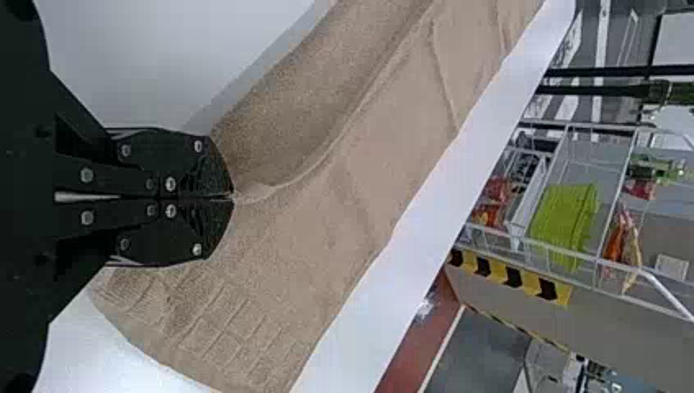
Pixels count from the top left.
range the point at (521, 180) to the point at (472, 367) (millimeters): 2210
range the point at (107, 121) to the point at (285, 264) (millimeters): 177
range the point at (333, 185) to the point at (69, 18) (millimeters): 223
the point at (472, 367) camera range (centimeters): 353.9
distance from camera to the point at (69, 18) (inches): 6.9
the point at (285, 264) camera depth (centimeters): 31.8
